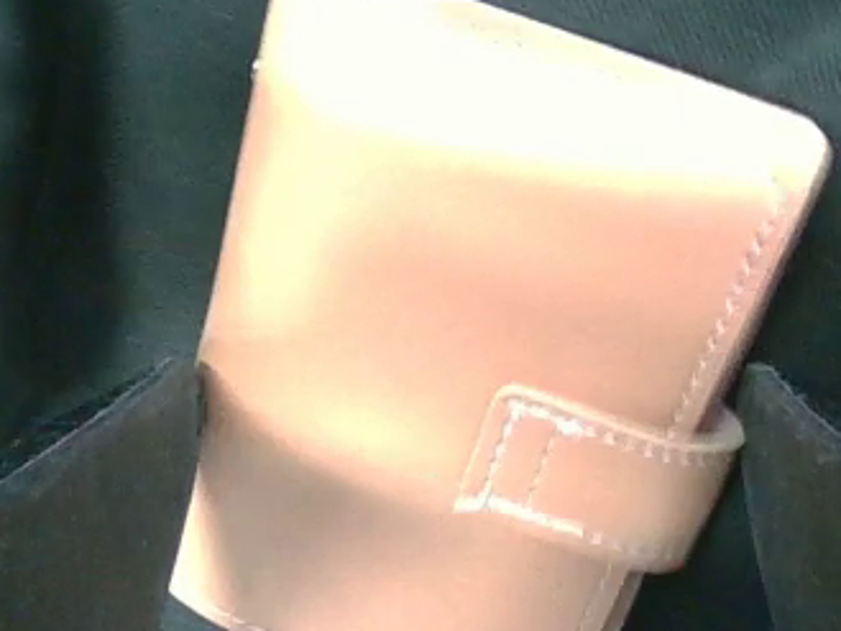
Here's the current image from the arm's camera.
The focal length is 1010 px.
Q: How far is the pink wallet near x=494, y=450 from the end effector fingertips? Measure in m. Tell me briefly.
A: It's 0.012 metres.
